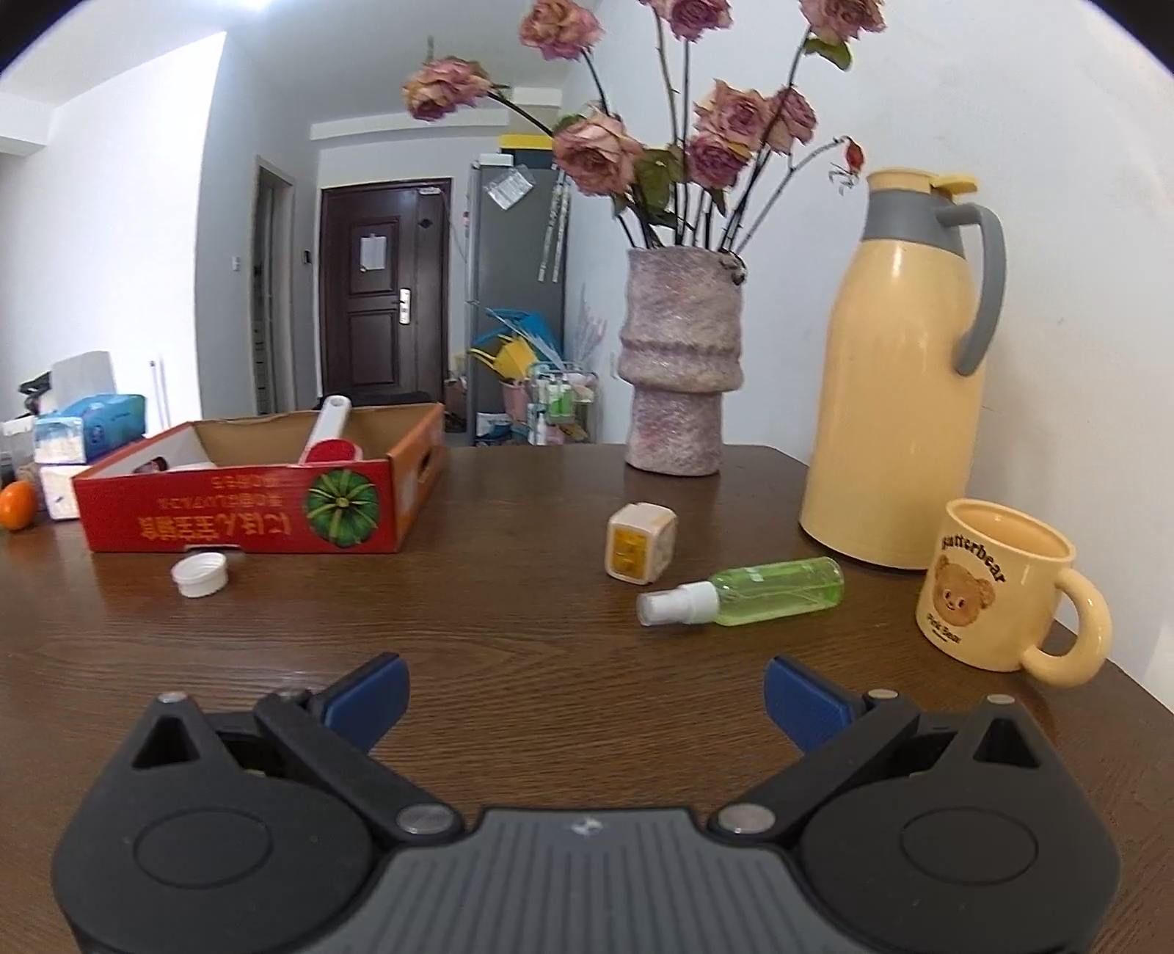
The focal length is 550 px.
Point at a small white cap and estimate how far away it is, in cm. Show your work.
Position in the image: (695, 601)
Opposite edges: (637, 610), (718, 600)
Size in the image = √((718 - 637)² + (610 - 600)²) = 82 px
Actual size ≈ 4.5 cm
Depth = focal length · actual size / size in the image = 550 · 4.5 / 82 = 30.2 cm
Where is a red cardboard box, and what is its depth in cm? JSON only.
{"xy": [230, 485], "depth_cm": 33.8}
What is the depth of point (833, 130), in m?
0.56
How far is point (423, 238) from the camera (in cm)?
403.4
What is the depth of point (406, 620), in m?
0.30
